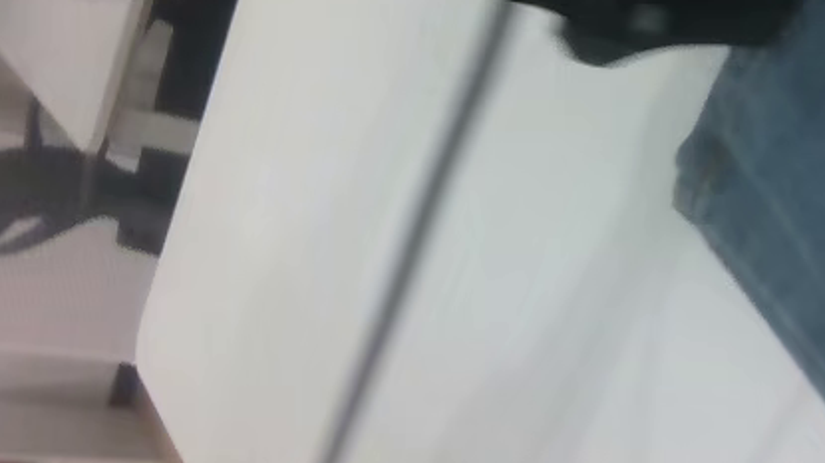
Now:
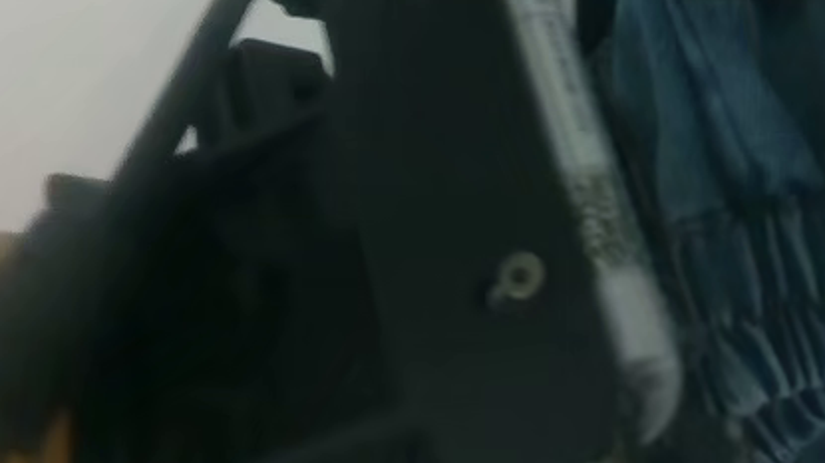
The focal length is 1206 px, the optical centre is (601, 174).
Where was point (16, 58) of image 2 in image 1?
[511, 102]
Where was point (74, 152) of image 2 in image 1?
[552, 190]
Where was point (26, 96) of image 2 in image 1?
[515, 137]
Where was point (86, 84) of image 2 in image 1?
[572, 128]
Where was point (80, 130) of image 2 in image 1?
[560, 170]
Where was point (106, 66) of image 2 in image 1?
[592, 112]
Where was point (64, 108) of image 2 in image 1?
[548, 149]
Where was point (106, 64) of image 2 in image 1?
[593, 111]
